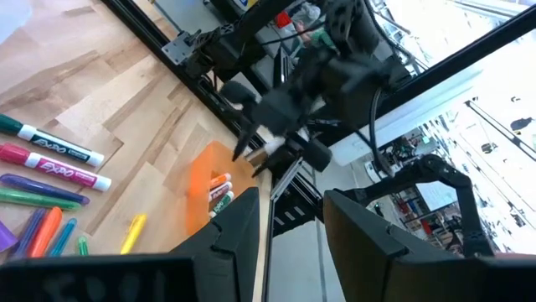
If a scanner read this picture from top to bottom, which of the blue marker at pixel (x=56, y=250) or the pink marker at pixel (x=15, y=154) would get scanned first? the pink marker
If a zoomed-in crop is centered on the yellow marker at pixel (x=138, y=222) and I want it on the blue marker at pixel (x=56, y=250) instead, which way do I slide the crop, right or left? left
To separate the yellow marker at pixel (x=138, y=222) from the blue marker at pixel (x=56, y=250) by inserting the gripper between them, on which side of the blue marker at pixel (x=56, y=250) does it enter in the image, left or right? right
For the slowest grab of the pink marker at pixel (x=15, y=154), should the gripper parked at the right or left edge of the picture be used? right
